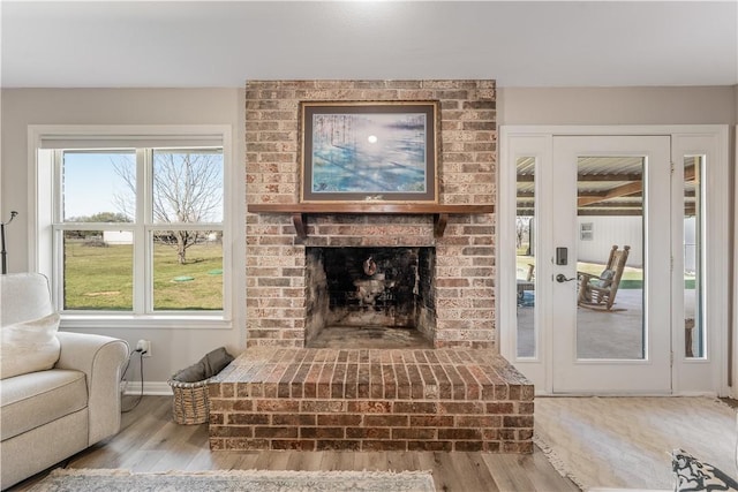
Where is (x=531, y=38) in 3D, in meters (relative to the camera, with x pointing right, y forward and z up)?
(0.88, 1.95, 1.13)

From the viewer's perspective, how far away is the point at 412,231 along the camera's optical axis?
2514 millimetres

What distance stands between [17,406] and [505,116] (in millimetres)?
3208

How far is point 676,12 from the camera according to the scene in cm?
172

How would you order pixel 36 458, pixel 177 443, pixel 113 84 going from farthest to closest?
pixel 113 84 > pixel 177 443 > pixel 36 458

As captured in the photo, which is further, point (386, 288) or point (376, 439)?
point (386, 288)

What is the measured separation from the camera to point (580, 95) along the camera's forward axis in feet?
8.48

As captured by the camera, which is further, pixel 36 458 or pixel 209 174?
pixel 209 174

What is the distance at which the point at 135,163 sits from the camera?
9.11 ft

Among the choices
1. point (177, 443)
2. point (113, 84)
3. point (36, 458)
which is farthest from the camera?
point (113, 84)

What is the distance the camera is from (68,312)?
276 centimetres

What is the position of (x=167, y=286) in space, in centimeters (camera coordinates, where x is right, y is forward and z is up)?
(-158, 281, -32)

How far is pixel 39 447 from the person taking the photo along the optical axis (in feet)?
5.56

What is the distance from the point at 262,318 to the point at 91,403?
1008mm

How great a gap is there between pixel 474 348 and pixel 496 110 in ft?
5.56

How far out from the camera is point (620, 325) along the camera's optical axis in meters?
2.66

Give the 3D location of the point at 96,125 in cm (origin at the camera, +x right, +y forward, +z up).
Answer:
(-199, 262, 88)

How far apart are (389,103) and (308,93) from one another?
0.57 m

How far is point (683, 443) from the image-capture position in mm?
2029

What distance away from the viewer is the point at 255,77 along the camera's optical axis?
2.46m

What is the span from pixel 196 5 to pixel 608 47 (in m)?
2.21

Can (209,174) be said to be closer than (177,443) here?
No

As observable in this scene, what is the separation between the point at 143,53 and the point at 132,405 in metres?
2.29
